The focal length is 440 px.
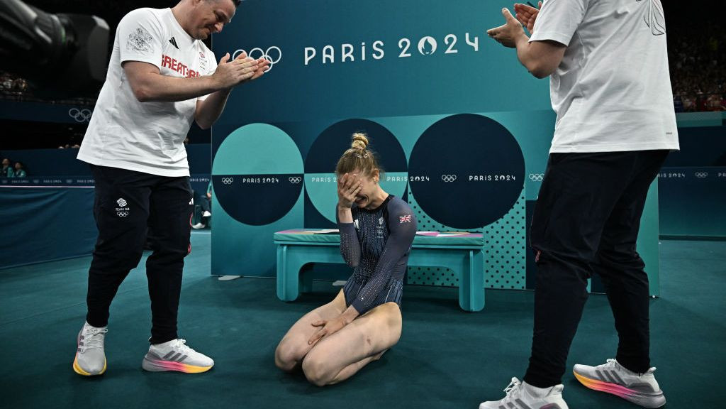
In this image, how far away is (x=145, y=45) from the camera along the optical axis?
1.50 metres

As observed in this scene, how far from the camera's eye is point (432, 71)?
340 cm

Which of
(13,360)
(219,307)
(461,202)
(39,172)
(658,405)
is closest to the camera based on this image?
(658,405)

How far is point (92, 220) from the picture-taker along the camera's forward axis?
5188 mm

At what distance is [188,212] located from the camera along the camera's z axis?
1.82 m

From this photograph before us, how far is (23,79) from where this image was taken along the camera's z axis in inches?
20.4

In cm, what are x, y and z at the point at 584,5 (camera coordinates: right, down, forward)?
(57, -51, 113)

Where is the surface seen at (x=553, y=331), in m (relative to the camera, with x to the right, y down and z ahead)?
(0.51, 0.34, 1.16)

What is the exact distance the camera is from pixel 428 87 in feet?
11.2

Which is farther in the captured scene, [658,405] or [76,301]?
[76,301]

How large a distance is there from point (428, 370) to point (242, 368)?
0.75 m

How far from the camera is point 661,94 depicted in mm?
1193

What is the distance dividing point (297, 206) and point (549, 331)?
9.04ft

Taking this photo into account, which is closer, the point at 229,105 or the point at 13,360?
the point at 13,360

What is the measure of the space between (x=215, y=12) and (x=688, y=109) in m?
11.1

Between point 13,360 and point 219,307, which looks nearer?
point 13,360

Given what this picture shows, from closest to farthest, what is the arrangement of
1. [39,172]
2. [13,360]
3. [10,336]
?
[13,360], [10,336], [39,172]

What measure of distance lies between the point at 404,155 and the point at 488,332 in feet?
5.38

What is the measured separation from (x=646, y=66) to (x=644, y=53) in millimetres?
35

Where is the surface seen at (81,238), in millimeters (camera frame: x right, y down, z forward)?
(-3222, 385, 4977)

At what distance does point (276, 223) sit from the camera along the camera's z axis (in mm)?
3734

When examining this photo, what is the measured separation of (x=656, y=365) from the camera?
1750 millimetres

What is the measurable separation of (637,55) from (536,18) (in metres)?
0.29
